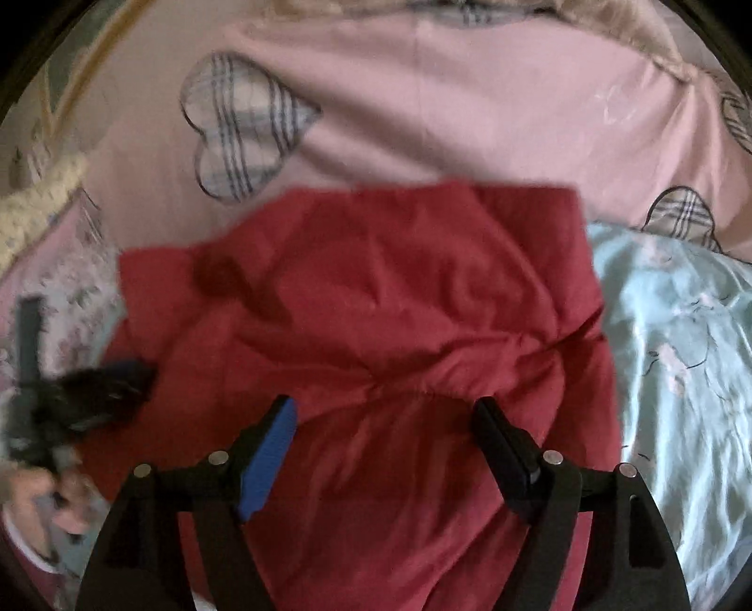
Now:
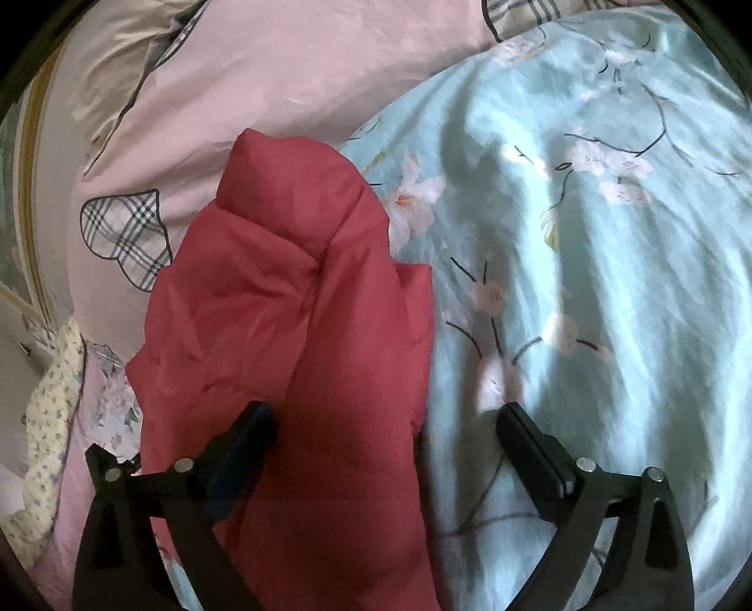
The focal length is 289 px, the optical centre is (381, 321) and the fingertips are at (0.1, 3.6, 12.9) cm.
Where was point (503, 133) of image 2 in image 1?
[636, 313]
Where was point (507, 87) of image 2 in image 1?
[647, 282]
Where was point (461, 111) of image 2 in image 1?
[619, 280]
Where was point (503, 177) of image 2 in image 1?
[630, 344]
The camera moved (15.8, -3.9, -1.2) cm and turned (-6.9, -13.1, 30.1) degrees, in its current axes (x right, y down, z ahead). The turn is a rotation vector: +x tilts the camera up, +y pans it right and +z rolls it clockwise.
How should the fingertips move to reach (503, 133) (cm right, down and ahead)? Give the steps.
Match in image 1: (636, 313)
Lens distortion: too large to triangulate
Estimated depth ≈ 13.8 cm
Right of the camera ≈ 7.5 cm
Down from the camera ≈ -11.5 cm
Offset = (right, down, depth) − fingertips = (7.5, -11.5, 13.8) − (0.1, 3.6, 12.9) = (7.4, -15.1, 0.9) cm
If I closed now, would that point be between the fingertips? no
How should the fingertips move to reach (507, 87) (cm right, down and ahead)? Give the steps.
Match in image 1: (647, 282)
Lens distortion: too large to triangulate
Estimated depth ≈ 13.5 cm
Right of the camera ≈ 8.6 cm
Down from the camera ≈ -16.0 cm
Offset = (right, down, depth) − fingertips = (8.6, -16.0, 13.5) − (0.1, 3.6, 12.9) = (8.5, -19.6, 0.6) cm
If I closed now, would that point be between the fingertips? no
